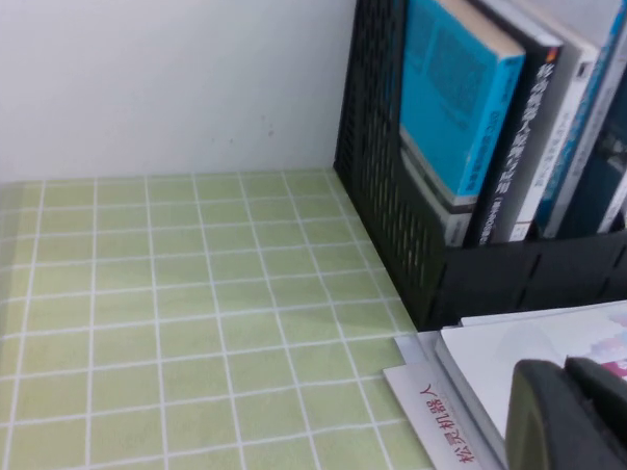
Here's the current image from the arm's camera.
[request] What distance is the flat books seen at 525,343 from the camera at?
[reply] 49.6 cm.
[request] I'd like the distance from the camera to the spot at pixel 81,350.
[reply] 46.9 cm.
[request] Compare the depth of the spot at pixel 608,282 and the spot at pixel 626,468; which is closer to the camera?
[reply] The spot at pixel 626,468.
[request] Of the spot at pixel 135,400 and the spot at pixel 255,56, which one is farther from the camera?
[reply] The spot at pixel 255,56.
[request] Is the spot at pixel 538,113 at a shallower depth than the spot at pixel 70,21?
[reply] Yes.
